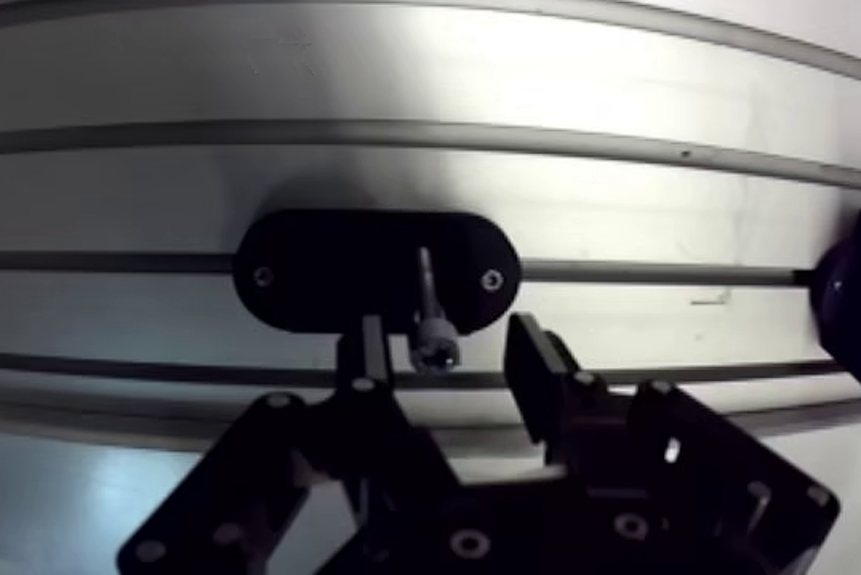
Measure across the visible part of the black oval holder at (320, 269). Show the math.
Actual span ~ 10.5 cm
Opposite edges: (232, 270), (522, 273)
Span in pixels = sqrt((522 - 232)**2 + (273 - 270)**2) = 290 px
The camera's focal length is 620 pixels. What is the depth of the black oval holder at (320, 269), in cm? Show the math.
Depth = focal length * actual span / span in pixels = 620 * 10.5 / 290 = 22.4 cm
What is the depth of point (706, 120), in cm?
19.9
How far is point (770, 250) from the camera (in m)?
0.22
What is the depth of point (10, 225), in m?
0.22
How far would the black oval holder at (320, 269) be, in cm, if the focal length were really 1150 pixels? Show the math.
Depth = focal length * actual span / span in pixels = 1150 * 10.5 / 290 = 41.6 cm
